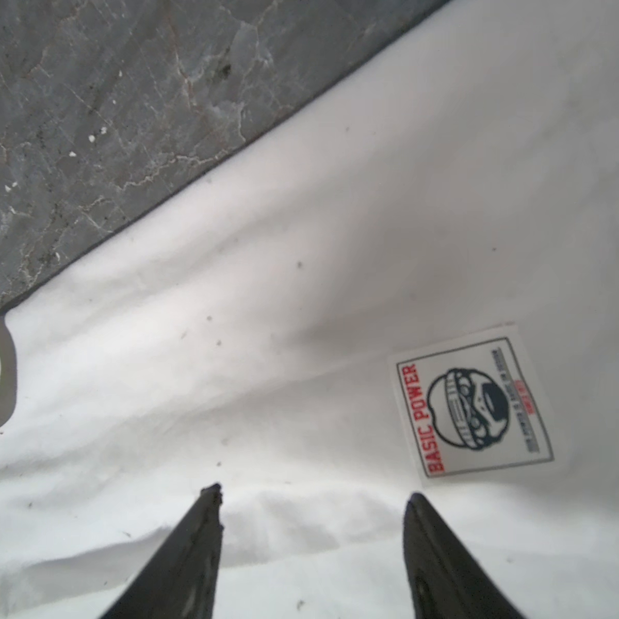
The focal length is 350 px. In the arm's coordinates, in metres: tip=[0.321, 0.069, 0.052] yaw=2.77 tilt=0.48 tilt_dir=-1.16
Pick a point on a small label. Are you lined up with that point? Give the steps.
Small label: pixel (474, 403)
Spot straight below the gripper: (347, 436)
Error right in the picture ≈ 0.042 m
Error up in the picture ≈ 0.018 m
Picture right, in the arm's axes = (cos(yaw), sin(yaw)) = (cos(2.77), sin(2.77)) = (-0.932, 0.363)
Picture up, in the arm's axes = (-sin(yaw), cos(yaw)) = (-0.363, -0.932)
Move = error right × picture right + error up × picture up = 0.042 × (-0.932, 0.363) + 0.018 × (-0.363, -0.932) = (-0.046, -0.002) m
New position = tip + move = (0.321, 0.069) + (-0.046, -0.002) = (0.275, 0.067) m
Distance to move = √((-0.046)² + (-0.002)²) = 0.046 m
Lined up (within 0.02 m)? 0.046 ≥ 0.02, so no
